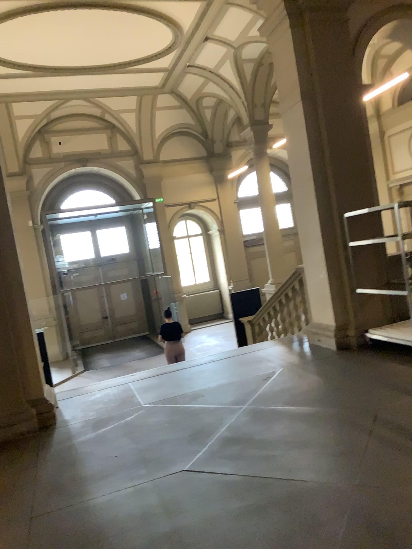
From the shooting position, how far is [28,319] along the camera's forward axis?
4723 mm

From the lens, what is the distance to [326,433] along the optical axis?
3365 mm

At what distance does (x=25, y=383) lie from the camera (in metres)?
4.51

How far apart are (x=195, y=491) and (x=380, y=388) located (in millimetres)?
2039

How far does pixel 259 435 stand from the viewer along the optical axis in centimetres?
352

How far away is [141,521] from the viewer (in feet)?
8.63

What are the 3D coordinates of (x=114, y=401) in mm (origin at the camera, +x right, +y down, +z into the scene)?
(-1012, 1395, 4973)

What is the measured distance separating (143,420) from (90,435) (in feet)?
1.61

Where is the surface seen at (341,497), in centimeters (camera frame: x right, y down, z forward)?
(75, 125, 255)

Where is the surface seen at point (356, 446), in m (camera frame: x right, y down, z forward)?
(1.01, 1.17, 3.10)

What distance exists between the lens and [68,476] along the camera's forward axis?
335 cm

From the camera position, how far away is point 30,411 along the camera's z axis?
443cm

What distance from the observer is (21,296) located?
15.2ft

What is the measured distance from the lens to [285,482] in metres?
2.79
